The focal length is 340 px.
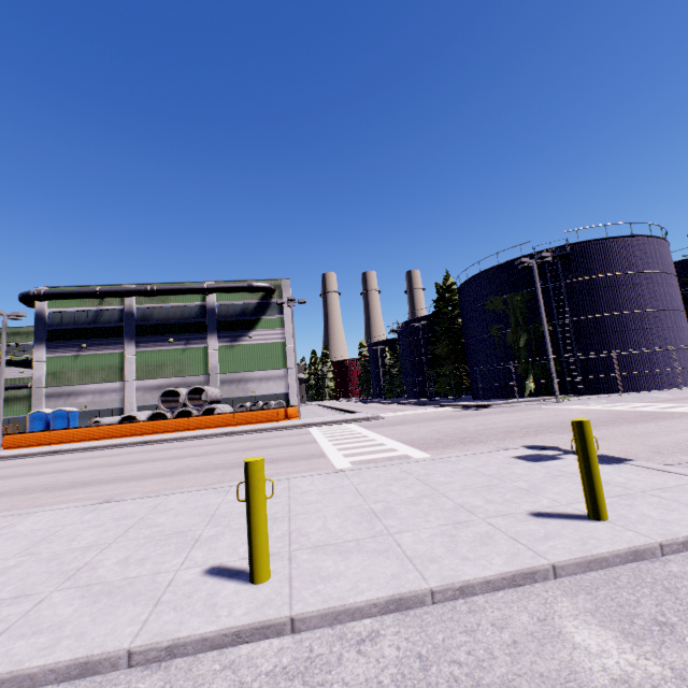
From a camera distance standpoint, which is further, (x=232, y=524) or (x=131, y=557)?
(x=232, y=524)

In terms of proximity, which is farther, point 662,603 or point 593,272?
point 593,272

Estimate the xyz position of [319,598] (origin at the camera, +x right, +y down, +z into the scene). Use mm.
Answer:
(-218, 2291, 3100)

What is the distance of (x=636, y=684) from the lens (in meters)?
2.14

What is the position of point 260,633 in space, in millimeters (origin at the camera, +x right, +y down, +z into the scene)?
(-687, 2390, 2838)

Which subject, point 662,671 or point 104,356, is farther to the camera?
point 104,356

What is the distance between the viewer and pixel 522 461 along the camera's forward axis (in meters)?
7.37

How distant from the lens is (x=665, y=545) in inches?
140

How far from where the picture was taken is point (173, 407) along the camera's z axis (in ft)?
102

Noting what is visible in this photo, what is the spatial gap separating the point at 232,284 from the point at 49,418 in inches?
813

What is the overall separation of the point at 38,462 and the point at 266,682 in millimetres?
21468

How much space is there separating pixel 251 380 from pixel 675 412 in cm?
3226

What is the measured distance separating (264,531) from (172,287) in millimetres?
36187

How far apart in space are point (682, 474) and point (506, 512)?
132 inches

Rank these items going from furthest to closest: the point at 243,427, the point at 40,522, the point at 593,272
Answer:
the point at 593,272 > the point at 243,427 > the point at 40,522

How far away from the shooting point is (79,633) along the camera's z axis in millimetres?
2912

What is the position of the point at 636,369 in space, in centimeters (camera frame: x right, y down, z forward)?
(2209, 190, 2594)

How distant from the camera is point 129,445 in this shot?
837 inches

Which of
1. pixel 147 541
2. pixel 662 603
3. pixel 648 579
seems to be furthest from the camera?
pixel 147 541

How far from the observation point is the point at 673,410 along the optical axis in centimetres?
1511

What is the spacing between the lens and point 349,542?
165 inches

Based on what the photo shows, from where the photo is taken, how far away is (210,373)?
35.5 metres

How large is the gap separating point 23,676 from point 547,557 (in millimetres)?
4511
